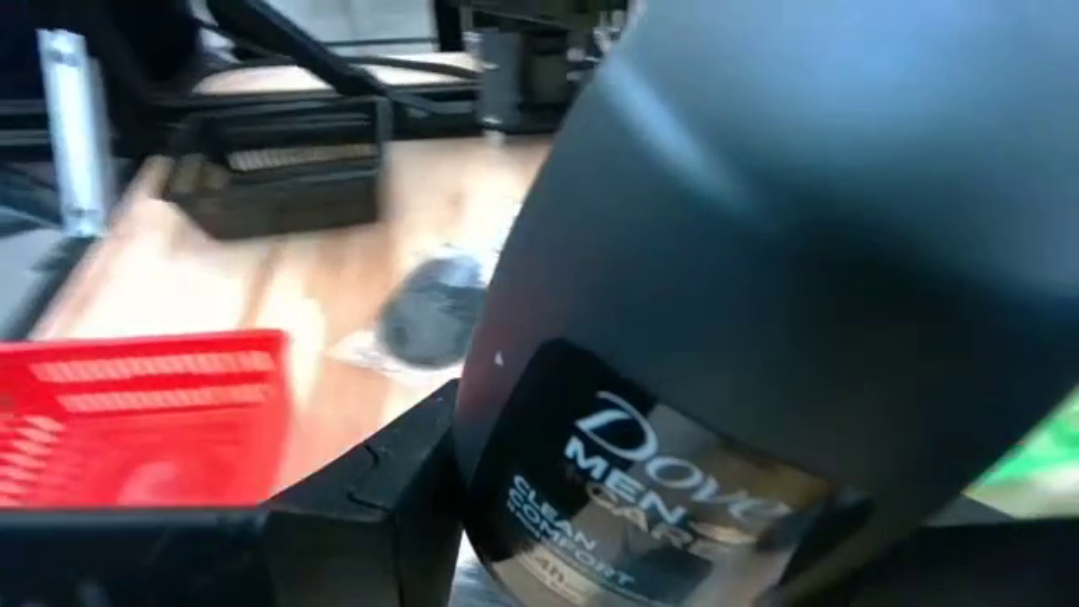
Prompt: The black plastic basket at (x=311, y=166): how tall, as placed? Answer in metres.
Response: About 0.051m

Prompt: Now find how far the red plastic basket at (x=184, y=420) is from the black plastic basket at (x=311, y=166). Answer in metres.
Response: About 0.255m

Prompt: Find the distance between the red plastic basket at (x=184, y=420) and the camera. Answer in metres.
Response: About 0.304m

